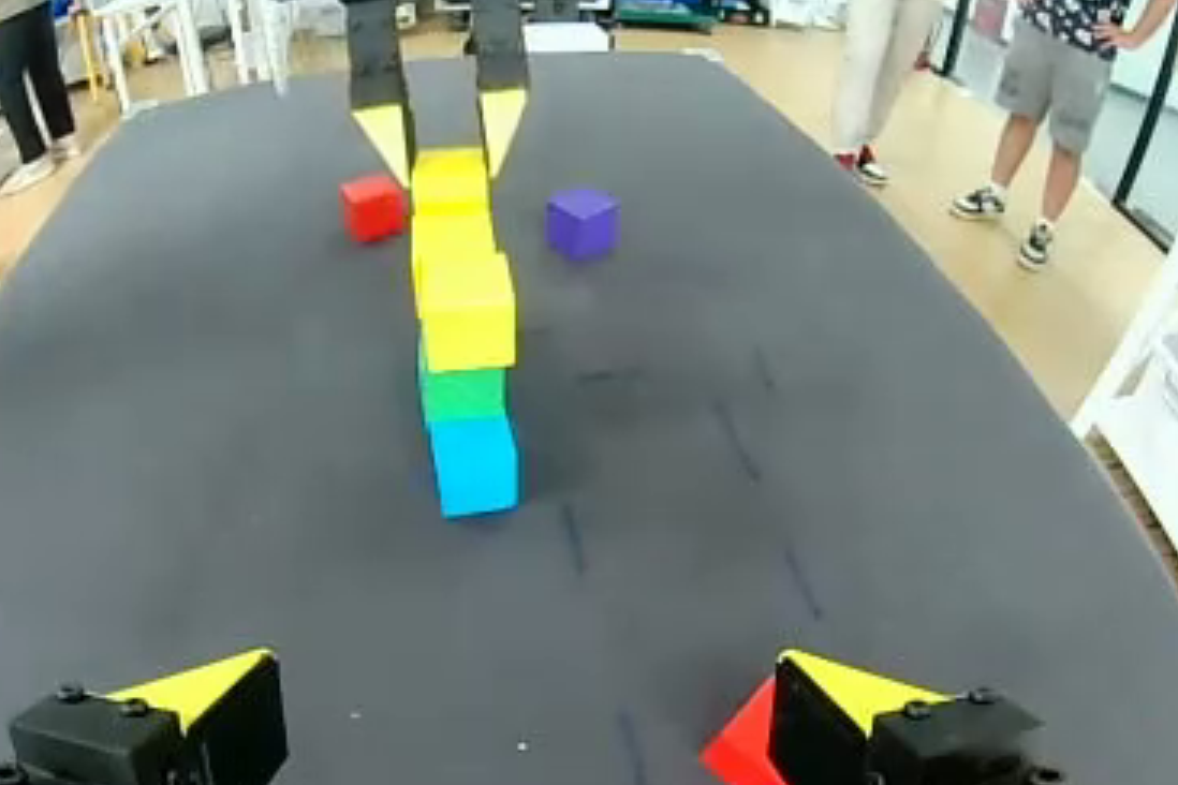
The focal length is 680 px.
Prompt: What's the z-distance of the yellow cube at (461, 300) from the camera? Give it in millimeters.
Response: 217mm

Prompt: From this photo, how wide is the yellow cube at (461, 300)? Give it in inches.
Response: 1.2in

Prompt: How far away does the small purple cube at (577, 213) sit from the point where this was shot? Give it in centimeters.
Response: 37.6cm

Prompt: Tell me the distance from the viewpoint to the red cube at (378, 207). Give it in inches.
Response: 15.6in

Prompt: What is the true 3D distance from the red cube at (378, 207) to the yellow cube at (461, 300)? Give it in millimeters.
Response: 217mm

